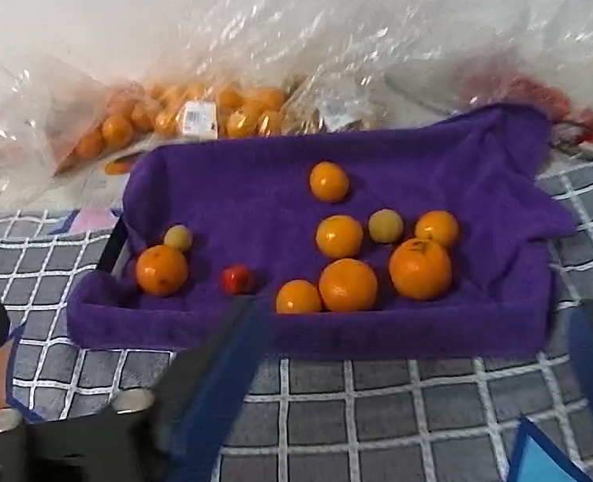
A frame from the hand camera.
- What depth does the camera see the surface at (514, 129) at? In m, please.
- I'd estimate 0.412m.
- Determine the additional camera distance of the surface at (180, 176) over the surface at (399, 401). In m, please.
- 0.179m farther.
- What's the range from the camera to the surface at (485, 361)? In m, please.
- Approximately 0.291m.
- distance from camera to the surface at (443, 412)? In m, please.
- I'd say 0.274m.
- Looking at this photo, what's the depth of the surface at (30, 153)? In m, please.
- 0.510m, roughly.
